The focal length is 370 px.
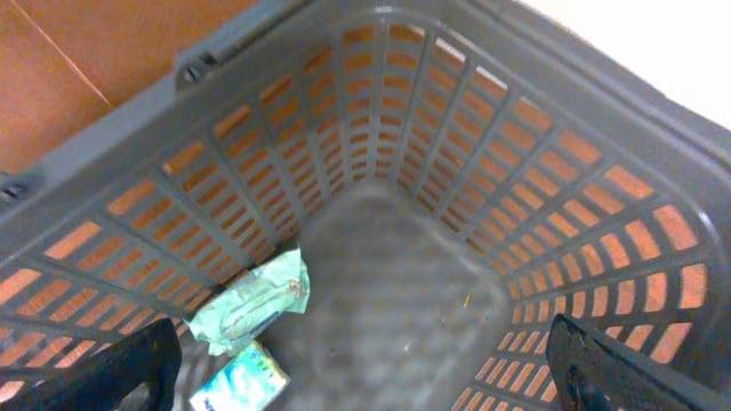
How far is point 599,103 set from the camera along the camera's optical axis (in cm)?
20.4

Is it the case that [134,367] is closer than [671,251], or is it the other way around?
[134,367]

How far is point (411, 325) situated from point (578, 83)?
0.27 meters

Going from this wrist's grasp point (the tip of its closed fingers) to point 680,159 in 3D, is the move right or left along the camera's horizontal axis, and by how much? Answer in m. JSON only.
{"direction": "right", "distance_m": 0.166}

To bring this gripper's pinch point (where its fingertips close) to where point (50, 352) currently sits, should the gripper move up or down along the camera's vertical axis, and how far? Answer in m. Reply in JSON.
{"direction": "down", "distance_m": 0.063}

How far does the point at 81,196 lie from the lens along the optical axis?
19.0 centimetres

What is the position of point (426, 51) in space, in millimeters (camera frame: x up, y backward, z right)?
(111, -266, 44)

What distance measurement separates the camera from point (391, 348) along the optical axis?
14.82 inches

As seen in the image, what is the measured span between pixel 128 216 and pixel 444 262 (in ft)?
0.99

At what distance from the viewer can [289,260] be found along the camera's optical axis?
363mm

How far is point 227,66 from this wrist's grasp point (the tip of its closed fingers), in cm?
17.2

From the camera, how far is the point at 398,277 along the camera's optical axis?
0.40m

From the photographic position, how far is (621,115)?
0.657ft

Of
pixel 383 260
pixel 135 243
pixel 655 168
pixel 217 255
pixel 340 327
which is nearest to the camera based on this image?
pixel 655 168

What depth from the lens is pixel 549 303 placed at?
325 millimetres

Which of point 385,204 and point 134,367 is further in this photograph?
point 385,204

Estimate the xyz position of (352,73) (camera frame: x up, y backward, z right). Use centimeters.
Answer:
(10.0, -28.0, -1.0)

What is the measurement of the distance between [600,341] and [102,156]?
0.713 feet

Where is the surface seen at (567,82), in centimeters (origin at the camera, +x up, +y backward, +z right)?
(7.0, -21.0, 11.5)

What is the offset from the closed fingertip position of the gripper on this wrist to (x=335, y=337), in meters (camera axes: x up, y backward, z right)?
(-0.101, -0.284, -0.030)

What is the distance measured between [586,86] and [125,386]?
23.9 cm

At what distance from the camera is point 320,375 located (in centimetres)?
36.5

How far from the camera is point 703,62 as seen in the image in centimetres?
37.2

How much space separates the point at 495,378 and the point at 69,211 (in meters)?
0.33

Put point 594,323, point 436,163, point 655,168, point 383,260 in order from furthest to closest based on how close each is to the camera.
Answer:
1. point 383,260
2. point 436,163
3. point 594,323
4. point 655,168

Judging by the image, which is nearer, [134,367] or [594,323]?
[134,367]

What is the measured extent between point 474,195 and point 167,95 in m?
0.26
